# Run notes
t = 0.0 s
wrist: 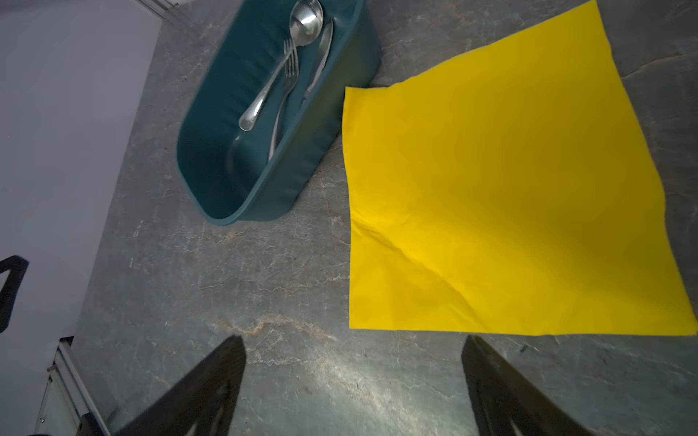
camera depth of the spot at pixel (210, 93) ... 11.5 inches.
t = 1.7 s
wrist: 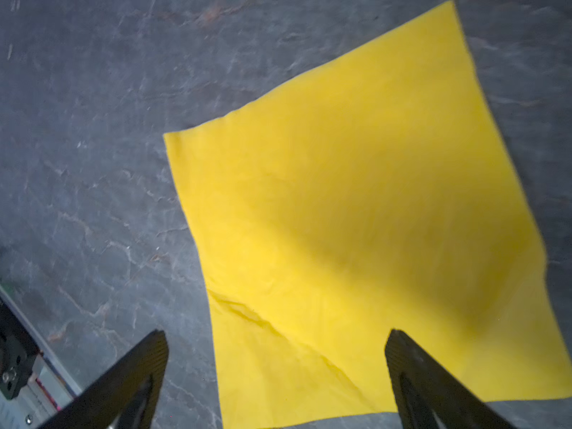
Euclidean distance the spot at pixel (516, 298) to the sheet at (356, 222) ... 3.4 inches.
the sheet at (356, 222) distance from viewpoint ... 5.9 inches.
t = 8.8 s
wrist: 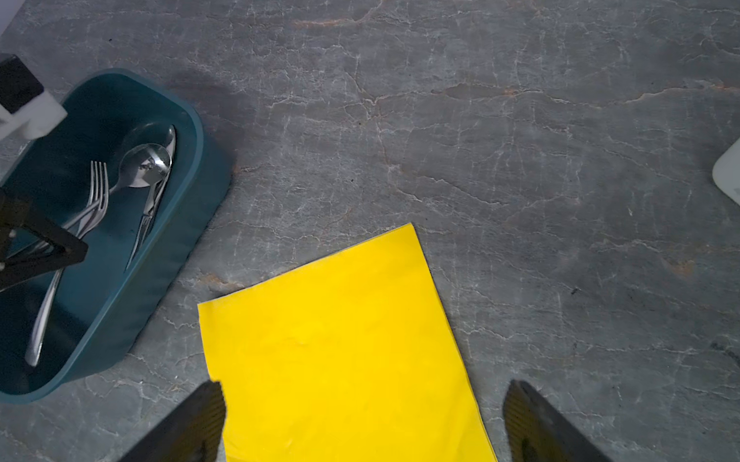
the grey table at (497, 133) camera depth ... 11.5 inches.
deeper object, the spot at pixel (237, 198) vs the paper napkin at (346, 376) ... The spot at pixel (237, 198).
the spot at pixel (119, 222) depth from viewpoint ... 12.9 inches.
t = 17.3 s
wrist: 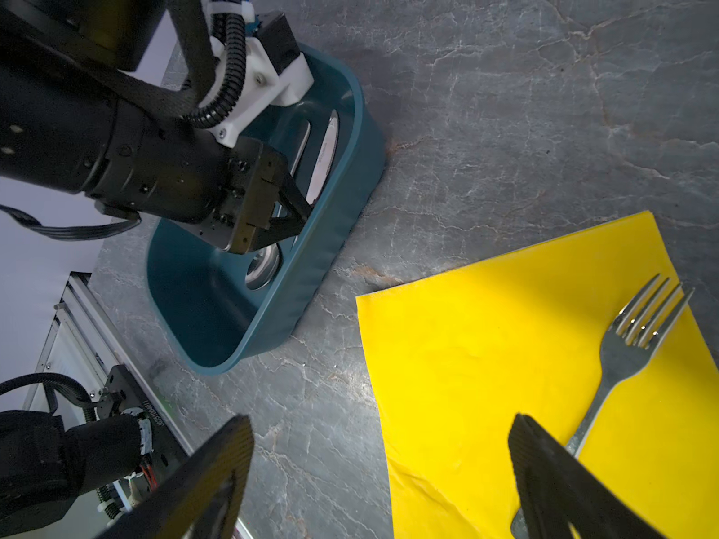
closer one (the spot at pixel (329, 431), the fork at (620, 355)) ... The fork at (620, 355).
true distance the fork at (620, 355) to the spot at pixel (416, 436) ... 5.4 inches.
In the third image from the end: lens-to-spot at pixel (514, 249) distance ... 5.1 inches.
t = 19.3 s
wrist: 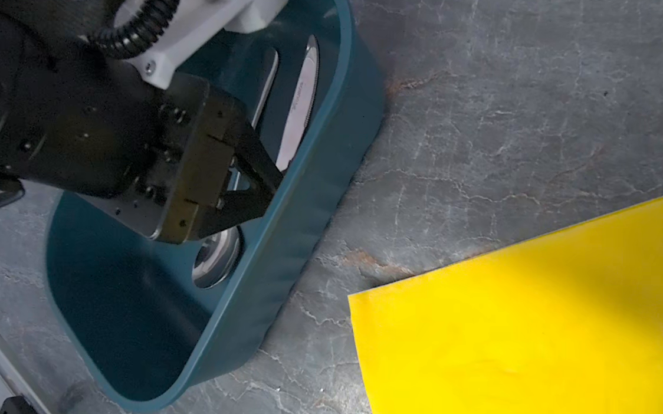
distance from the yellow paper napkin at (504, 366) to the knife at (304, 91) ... 8.2 inches.
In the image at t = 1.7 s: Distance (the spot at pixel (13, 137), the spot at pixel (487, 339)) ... 18.1 inches.
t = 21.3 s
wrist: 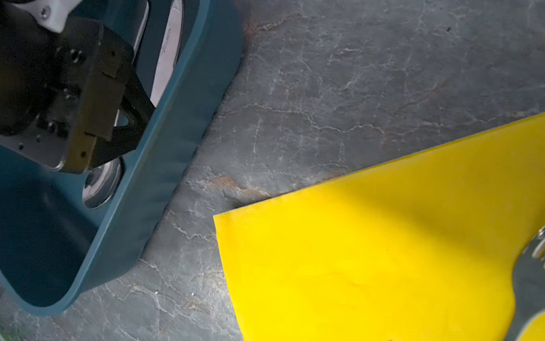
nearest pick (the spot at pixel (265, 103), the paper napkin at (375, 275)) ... The paper napkin at (375, 275).
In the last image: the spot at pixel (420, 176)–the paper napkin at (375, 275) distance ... 2.2 inches.
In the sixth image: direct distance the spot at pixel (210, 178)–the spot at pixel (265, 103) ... 2.5 inches.
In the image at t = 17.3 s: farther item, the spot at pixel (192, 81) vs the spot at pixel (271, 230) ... The spot at pixel (271, 230).
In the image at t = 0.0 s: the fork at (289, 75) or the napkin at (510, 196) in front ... The napkin.
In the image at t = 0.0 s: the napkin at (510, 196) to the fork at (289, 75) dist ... 11.0 inches.
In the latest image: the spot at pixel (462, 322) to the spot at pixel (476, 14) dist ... 5.8 inches.
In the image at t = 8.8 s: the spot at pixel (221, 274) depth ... 11.9 inches.
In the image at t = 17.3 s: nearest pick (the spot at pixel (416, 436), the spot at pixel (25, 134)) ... The spot at pixel (25, 134).
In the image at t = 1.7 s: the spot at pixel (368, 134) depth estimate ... 5.8 inches.
